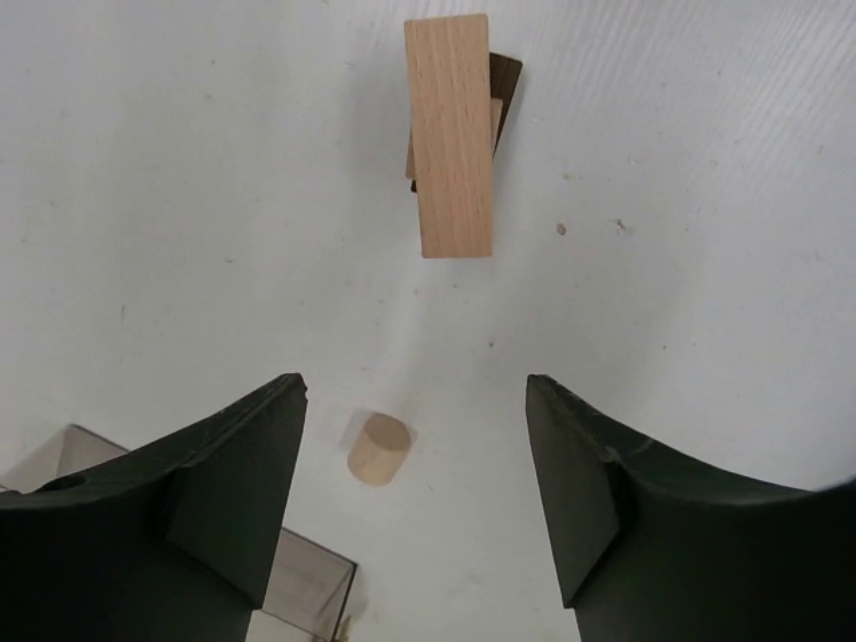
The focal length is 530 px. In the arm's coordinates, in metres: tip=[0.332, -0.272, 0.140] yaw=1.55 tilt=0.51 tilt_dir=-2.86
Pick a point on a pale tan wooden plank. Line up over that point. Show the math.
Pale tan wooden plank: pixel (447, 47)
Spot straight below the gripper: (460, 265)
Offset right in the image ≈ 0.003 m
Offset up in the image ≈ 0.090 m
Image right, in the arm's axes = (cos(yaw), sin(yaw)) = (cos(1.55), sin(1.55)) = (0.021, 1.000)
Image up, in the arm's axes = (-sin(yaw), cos(yaw)) = (-1.000, 0.021)
Move = offset right × image right + offset up × image up = 0.003 × (0.021, 1.000) + 0.090 × (-1.000, 0.021) = (-0.090, 0.005) m
Target = tip + move = (0.332, -0.272) + (-0.090, 0.005) = (0.242, -0.267) m
Distance to move = √((-0.090)² + 0.005²) = 0.090 m
Lined up to begin with (within 0.02 m)? 0.090 ≥ 0.02, so no
